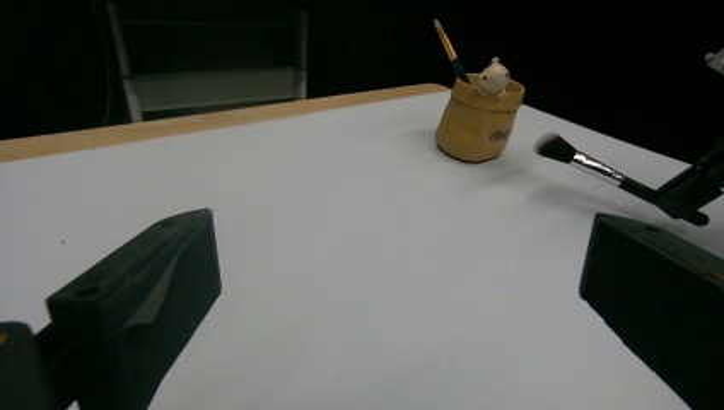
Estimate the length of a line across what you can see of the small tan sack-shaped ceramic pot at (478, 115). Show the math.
Physical size ~ 7.3 cm
Edges: (447, 106), (511, 129)
Size in the image = sqrt((511 - 447)**2 + (129 - 106)**2) = 68 px
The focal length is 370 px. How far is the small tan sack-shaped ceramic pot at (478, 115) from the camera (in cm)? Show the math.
Depth = focal length * physical size / size in the image = 370 * 7.3 / 68 = 39.7 cm
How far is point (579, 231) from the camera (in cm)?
31.9
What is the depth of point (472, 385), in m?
0.19
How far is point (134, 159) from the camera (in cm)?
33.3
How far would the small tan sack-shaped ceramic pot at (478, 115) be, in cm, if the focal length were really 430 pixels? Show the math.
Depth = focal length * physical size / size in the image = 430 * 7.3 / 68 = 46.2 cm
